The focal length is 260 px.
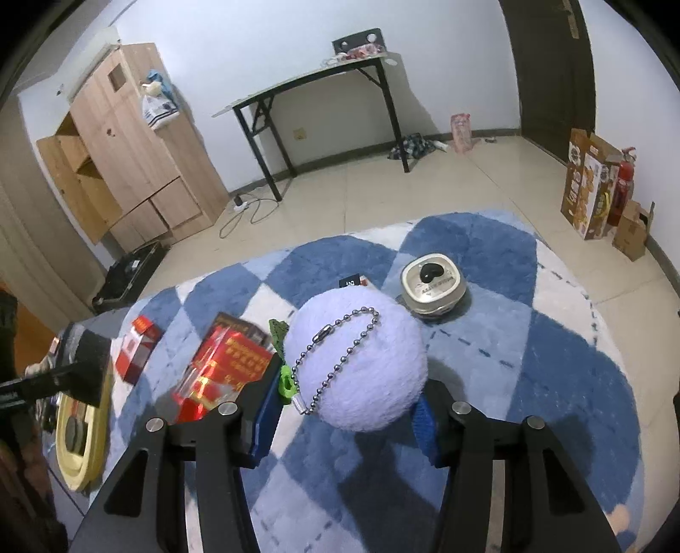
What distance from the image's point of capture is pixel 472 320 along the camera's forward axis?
0.195 m

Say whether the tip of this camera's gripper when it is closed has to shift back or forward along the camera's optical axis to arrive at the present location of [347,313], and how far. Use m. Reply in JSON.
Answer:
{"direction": "back", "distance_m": 0.036}

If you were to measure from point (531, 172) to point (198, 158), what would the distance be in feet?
7.584

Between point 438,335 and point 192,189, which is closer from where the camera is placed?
point 438,335

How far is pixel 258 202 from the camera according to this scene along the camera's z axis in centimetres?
178.8

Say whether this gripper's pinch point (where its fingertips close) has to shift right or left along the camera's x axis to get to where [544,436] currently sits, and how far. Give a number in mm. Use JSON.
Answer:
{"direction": "right", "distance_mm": 62}

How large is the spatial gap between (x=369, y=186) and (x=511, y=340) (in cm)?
146.0

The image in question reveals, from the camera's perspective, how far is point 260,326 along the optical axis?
0.291 m

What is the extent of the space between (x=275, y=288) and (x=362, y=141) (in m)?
1.825

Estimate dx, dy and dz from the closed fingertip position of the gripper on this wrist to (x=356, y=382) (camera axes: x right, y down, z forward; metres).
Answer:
(0.005, -0.009, -0.045)

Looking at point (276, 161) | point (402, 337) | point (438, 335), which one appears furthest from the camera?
point (276, 161)

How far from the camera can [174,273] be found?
1558 mm

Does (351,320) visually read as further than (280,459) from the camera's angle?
No

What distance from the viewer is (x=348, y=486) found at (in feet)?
0.505

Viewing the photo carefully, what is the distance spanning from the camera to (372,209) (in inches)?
51.21

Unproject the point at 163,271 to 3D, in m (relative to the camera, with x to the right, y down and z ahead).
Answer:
(-1.278, -0.201, 1.652)

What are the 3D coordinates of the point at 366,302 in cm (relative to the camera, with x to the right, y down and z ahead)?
(1.1, 0.2, 9.6)

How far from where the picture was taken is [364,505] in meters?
0.141

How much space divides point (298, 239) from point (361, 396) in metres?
1.291

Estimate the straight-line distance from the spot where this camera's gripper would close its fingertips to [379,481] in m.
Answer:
0.094

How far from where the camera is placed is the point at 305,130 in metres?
1.673

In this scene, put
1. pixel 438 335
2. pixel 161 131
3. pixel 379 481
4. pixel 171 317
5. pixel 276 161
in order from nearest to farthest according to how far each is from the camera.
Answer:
pixel 379 481
pixel 438 335
pixel 171 317
pixel 161 131
pixel 276 161

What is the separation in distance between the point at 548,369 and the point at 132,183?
7.740 ft

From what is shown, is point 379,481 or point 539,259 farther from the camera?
point 539,259

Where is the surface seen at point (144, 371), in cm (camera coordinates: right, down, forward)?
(-30.7, 11.7, 32.9)

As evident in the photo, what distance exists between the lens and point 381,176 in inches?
59.14

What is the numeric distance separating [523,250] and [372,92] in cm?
183.2
